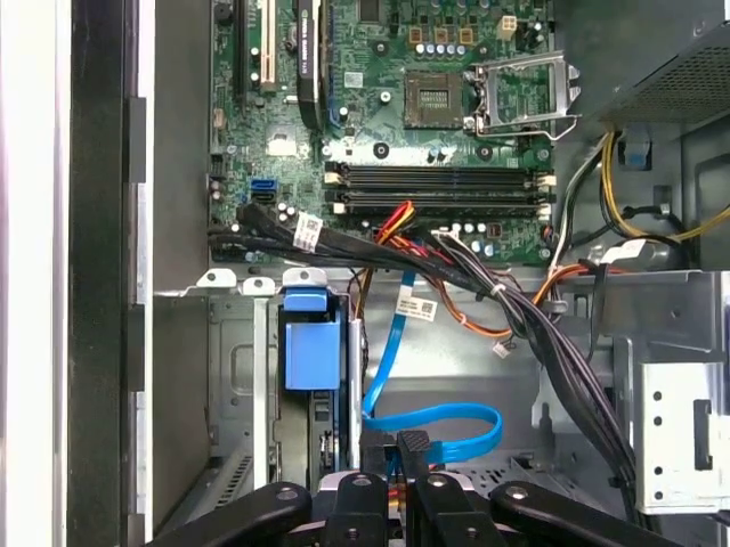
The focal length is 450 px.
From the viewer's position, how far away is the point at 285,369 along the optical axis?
0.589ft

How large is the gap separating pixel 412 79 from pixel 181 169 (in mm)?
175

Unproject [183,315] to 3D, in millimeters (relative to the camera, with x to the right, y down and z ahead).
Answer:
(-105, 22, 266)

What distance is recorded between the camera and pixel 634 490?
20.1 centimetres

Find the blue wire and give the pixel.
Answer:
(444, 410)

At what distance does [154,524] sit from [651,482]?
0.636ft

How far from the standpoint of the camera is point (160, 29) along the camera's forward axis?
0.184 m

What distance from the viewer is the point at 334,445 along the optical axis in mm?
184

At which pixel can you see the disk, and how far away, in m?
(310, 353), 0.178 m

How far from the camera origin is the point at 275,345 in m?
0.184

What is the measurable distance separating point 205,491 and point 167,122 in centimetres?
20.0

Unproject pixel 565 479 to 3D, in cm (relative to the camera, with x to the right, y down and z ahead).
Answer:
(13.9, 13.8, 30.8)

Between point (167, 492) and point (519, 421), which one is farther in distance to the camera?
point (519, 421)

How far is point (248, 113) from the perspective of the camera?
0.317m

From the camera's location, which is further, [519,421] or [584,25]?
[519,421]

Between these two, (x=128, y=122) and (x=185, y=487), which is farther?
(x=185, y=487)

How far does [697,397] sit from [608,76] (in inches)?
7.60

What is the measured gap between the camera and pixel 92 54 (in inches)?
6.26

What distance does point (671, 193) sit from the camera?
1.118 ft
